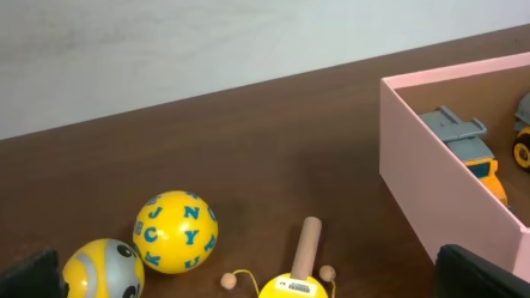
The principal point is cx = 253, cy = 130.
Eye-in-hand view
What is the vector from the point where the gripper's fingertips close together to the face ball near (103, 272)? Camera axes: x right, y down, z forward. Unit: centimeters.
[-10.0, 6.2, 16.6]

